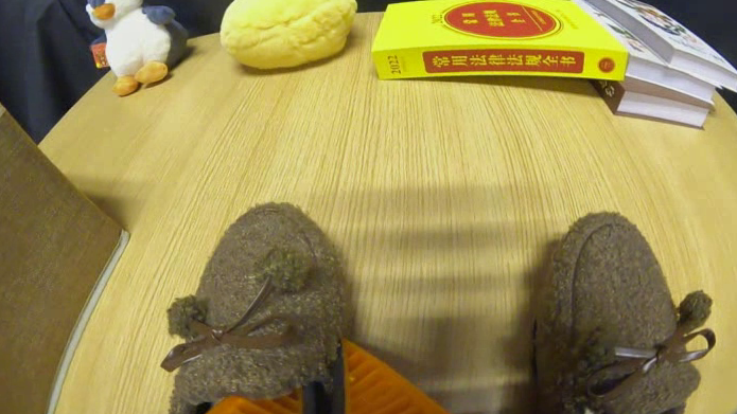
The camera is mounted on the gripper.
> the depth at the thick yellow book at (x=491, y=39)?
28.9cm.
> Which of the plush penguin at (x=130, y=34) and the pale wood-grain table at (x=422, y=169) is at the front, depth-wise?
The pale wood-grain table.
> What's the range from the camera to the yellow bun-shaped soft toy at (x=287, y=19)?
31.6cm.
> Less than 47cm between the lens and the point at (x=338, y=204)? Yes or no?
Yes.
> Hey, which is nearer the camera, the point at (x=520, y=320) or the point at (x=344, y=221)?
The point at (x=520, y=320).
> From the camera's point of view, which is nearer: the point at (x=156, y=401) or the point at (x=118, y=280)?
The point at (x=156, y=401).
